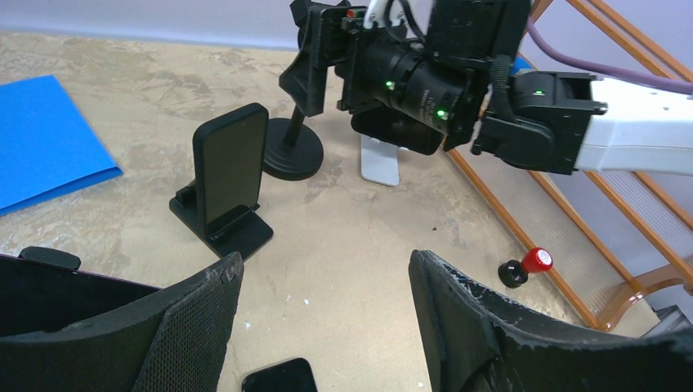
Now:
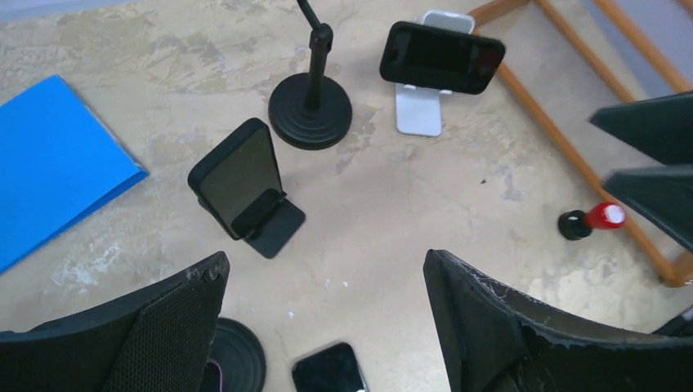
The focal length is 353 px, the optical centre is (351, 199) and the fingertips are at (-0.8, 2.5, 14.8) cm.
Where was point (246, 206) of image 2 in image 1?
[225, 211]
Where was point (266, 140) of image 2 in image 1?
[263, 128]
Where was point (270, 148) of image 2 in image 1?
[262, 144]
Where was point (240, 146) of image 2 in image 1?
[243, 120]
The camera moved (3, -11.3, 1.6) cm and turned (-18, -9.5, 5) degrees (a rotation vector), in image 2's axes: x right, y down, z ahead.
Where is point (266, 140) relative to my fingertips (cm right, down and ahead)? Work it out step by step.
Same point in image 1: (263, 128)
Lens distortion: small
Without the rotation = (263, 128) rotated by (18, 9.5, -5) degrees = (305, 11)
Parallax in y = 11 − 140 = -129 px
Pixels from centre = 11 − 199 = -188 px
Depth = (focal length × move down − pixels from centre × move ahead) ÷ parallax = (353 × (-11.3) − (-188) × 1.6) ÷ (-129) = (-3988.9 − (-300.8)) ÷ (-129) = -3688.1 ÷ (-129) = 28.6 cm
Right of the camera = (x − centre x) × depth ÷ focal length = (266 − 351) × 28.6 ÷ 353 = -6.9 cm
Down from the camera = (y − centre y) × depth ÷ focal length = (140 − 199) × 28.6 ÷ 353 = -4.8 cm
Offset = (right, down, depth) − fingertips = (-6.9, -4.8, 28.6) − (-0.8, 2.5, 14.8) = (-6.1, -7.3, 13.8) cm
Between the fingers? no
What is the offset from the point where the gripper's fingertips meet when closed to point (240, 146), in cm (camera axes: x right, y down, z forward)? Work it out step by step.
Same point in image 1: (243, 120)
Lens distortion: small
Without the rotation = (243, 120) rotated by (18, 9.5, -5) degrees = (283, 5)
Parallax in y = 5 − 146 = -141 px
Pixels from centre = 5 − 199 = -194 px
Depth = (focal length × move down − pixels from centre × move ahead) ÷ parallax = (353 × (-11.3) − (-194) × 1.6) ÷ (-141) = (-3988.9 − (-310.4)) ÷ (-141) = -3678.5 ÷ (-141) = 26.1 cm
Right of the camera = (x − centre x) × depth ÷ focal length = (240 − 351) × 26.1 ÷ 353 = -8.2 cm
Down from the camera = (y − centre y) × depth ÷ focal length = (146 − 199) × 26.1 ÷ 353 = -3.9 cm
Offset = (right, down, depth) − fingertips = (-8.2, -3.9, 26.1) − (-0.8, 2.5, 14.8) = (-7.4, -6.4, 11.3) cm
Between the fingers? no
